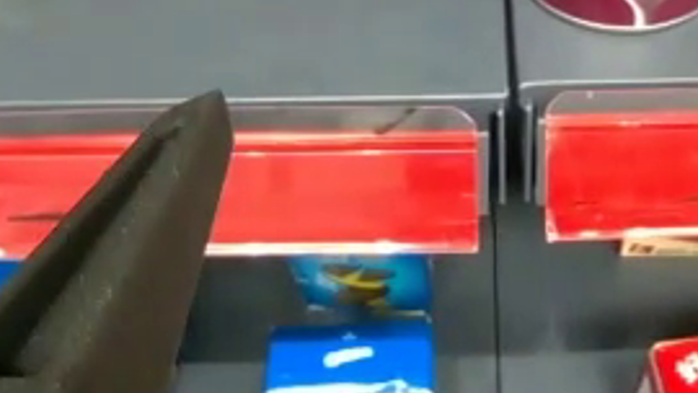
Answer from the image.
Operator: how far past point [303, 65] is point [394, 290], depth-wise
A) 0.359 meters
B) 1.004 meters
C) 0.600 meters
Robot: A
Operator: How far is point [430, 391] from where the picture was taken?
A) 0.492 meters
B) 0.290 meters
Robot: A
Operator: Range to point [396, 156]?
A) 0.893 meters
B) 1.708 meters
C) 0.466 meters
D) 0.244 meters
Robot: D
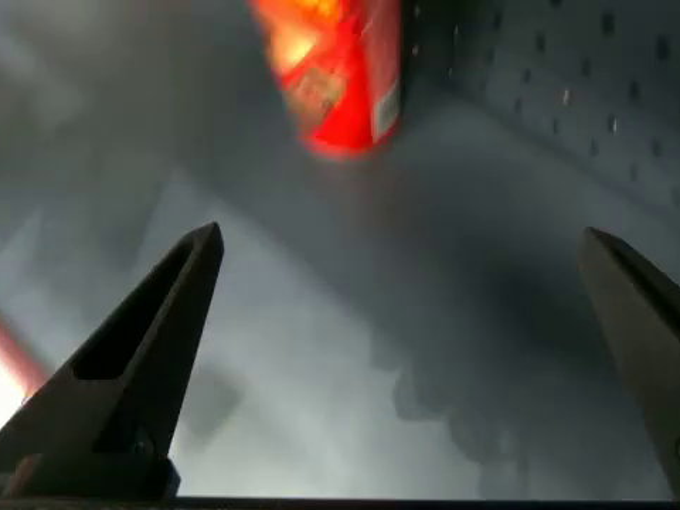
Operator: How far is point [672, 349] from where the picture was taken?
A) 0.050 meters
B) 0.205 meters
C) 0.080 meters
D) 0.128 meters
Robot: C
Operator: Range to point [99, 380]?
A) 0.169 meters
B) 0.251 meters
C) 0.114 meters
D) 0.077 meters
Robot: D
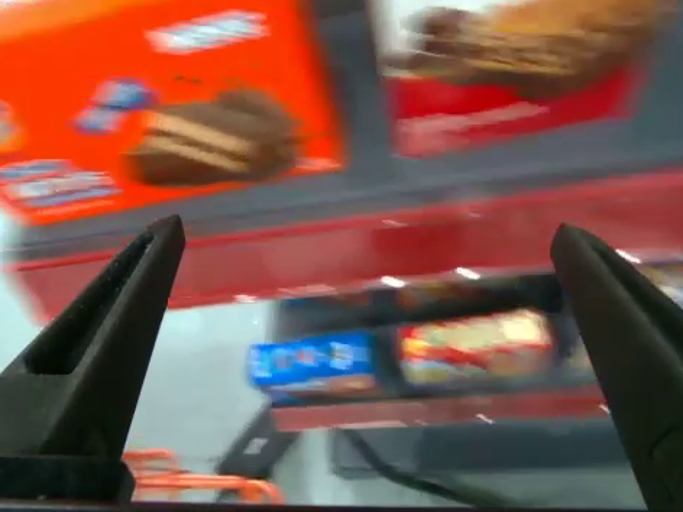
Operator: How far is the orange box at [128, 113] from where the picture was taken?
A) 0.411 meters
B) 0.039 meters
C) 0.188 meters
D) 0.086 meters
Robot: C
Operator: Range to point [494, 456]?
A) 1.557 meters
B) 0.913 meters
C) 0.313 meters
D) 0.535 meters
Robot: B
